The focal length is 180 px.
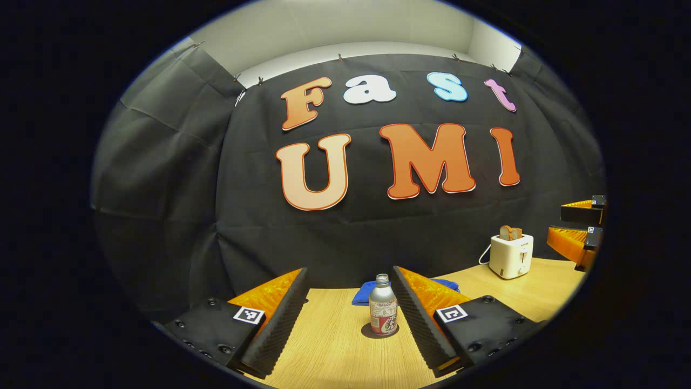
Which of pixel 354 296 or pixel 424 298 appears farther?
pixel 354 296

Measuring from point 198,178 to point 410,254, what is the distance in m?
0.904

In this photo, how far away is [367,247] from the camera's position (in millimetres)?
580

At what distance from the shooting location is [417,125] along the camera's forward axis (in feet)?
1.902

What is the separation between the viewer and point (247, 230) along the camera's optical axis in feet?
2.020

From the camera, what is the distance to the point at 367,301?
45.1 cm

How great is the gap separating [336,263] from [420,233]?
0.330 metres

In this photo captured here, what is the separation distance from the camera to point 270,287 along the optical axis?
0.345 feet

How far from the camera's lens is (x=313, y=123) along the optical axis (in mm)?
657

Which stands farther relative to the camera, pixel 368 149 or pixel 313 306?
pixel 368 149

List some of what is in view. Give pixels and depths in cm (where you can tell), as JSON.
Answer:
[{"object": "folded blue cloth", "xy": [363, 294], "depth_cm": 48.5}, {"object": "white toaster", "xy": [511, 254]}, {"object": "silver water bottle", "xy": [383, 305]}, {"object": "wooden table", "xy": [334, 346]}]

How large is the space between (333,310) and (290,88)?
3.637 feet

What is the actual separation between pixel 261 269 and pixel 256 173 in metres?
0.461

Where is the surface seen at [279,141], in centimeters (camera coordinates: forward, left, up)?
(66.2, 28.3, 27.1)

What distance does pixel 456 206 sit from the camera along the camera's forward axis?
1.810 feet

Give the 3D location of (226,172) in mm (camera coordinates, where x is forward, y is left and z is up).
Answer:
(645, 545, 134)

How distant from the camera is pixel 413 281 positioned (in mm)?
113

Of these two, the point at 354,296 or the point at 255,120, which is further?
the point at 255,120
